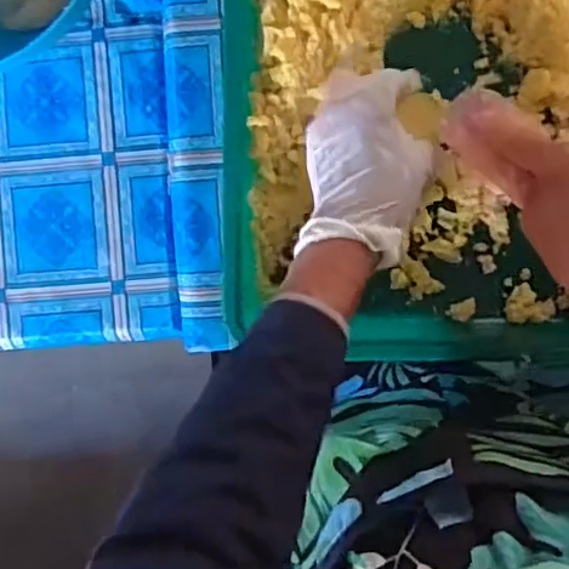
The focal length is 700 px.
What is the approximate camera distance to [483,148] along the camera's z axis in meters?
0.440

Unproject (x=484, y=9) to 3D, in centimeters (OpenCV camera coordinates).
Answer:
(14.3, -19.7, 47.3)

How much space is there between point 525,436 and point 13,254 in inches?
15.40

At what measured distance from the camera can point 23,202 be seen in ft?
1.786

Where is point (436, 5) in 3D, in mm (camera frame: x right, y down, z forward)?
(109, -200, 474)

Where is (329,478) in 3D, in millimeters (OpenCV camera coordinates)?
(29, 121, 473)

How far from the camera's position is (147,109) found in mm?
533

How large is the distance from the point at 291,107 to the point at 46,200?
8.40 inches

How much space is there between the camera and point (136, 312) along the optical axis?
1.798ft

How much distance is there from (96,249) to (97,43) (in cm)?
16.3

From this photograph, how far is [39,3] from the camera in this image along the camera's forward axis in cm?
50.4

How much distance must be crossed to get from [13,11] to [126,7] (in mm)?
85

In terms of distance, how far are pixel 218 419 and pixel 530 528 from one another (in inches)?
6.13

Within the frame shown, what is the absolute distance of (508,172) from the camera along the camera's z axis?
0.426 meters

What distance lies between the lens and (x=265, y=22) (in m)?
0.450

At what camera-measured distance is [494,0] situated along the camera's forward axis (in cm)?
46.9

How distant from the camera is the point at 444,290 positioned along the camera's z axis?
513 millimetres

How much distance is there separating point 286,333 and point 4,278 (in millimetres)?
289
